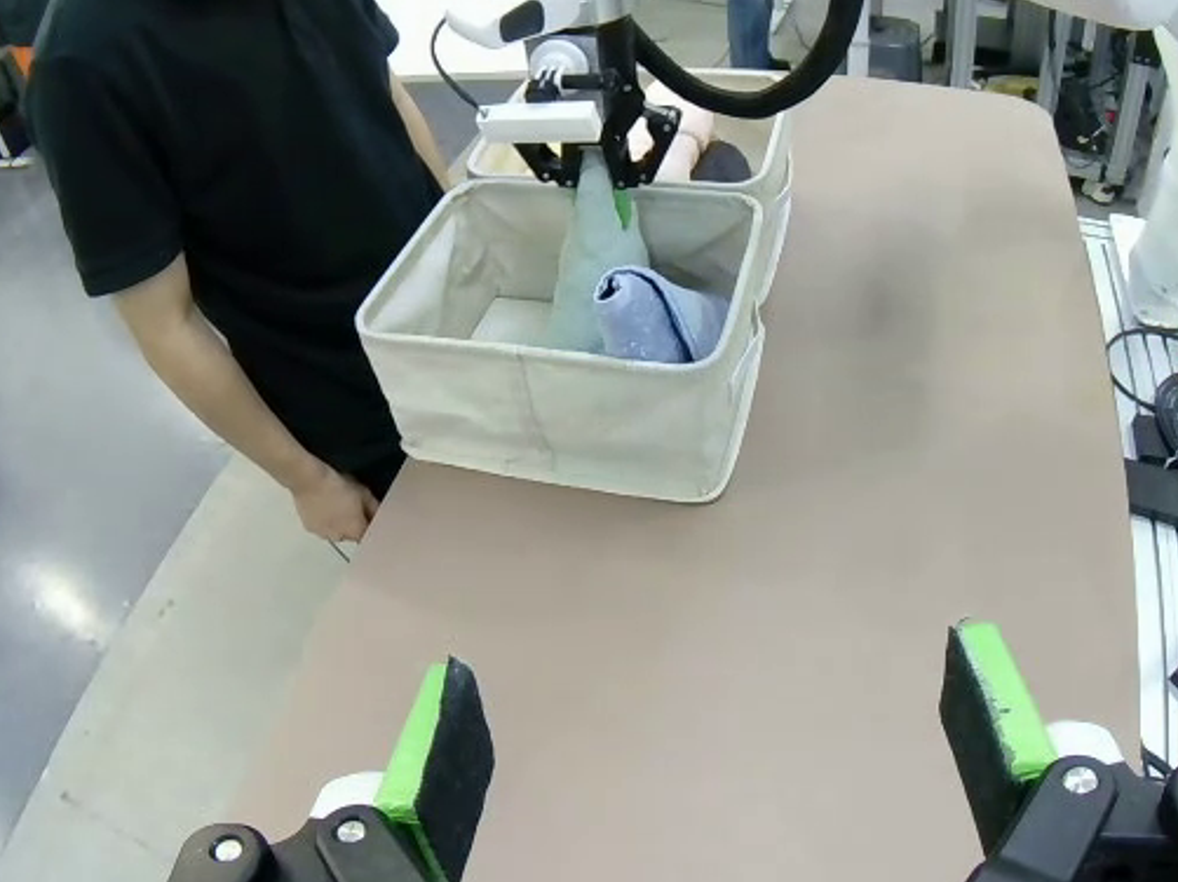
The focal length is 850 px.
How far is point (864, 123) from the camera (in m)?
1.011
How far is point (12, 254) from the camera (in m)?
2.909
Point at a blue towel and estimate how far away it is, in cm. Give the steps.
Position in the image: (655, 320)
Opposite edges: (650, 361), (666, 280)
Size in the image = √((666 − 650)² + (361 − 280)²) = 83 px
Real size ≈ 5.6 cm
Distance = focal length × real size / size in the image = 850 × 5.6 / 83 = 57.3 cm
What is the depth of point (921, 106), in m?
1.035
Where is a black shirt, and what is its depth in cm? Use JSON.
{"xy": [217, 120], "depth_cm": 62.8}
